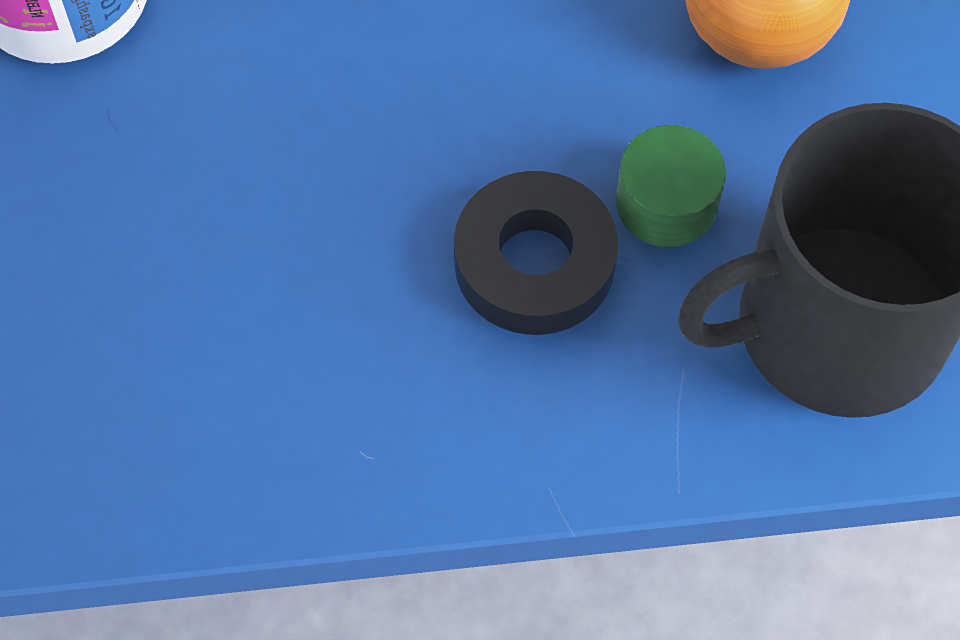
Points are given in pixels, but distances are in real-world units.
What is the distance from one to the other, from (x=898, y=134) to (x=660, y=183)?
106mm

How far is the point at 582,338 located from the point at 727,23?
153 mm

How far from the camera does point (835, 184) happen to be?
766 mm

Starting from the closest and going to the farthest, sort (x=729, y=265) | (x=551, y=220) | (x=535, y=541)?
(x=729, y=265)
(x=535, y=541)
(x=551, y=220)

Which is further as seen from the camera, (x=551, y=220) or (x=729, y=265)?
(x=551, y=220)

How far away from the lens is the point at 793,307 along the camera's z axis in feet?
2.33

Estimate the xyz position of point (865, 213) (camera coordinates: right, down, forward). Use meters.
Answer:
(0.167, -0.046, 0.789)

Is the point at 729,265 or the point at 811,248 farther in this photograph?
the point at 811,248

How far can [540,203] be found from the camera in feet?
2.60

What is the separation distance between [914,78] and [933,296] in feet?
0.38

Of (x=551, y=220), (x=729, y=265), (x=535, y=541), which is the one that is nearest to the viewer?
(x=729, y=265)

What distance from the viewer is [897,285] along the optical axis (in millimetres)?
791

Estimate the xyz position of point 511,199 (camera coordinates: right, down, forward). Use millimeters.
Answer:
(14, -52, 792)

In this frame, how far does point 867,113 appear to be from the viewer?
716mm

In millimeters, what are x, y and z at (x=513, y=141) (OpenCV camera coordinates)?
(15, -81, 827)

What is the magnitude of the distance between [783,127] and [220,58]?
26.1cm

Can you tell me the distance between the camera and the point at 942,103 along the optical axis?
0.84 m

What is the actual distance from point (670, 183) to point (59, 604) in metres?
0.31

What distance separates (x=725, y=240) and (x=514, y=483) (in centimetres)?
14.8

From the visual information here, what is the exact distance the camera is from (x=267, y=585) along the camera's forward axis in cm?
76.1

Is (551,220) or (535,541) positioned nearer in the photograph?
(535,541)

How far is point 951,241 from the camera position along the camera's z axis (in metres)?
0.76

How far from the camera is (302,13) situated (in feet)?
2.81
